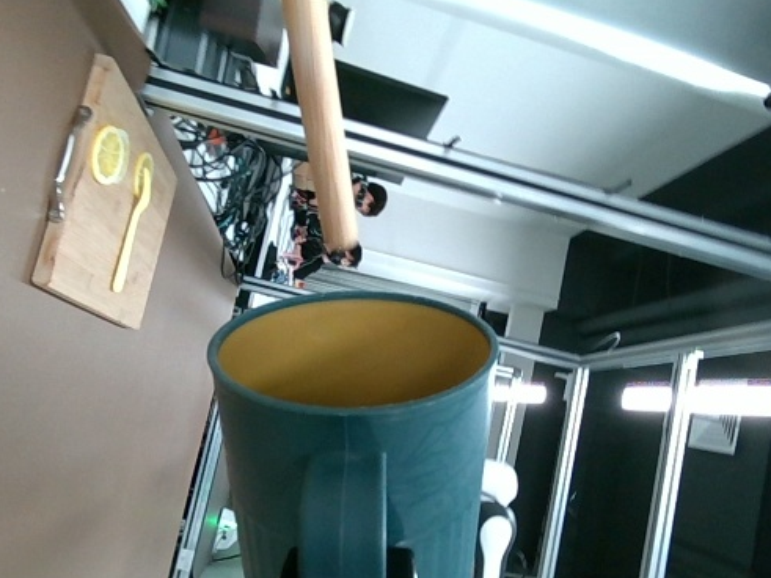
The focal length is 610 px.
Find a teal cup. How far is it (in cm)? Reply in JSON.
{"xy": [391, 432], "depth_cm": 13.3}
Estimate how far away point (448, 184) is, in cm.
77.0
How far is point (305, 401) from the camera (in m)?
0.195
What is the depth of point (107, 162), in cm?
62.7
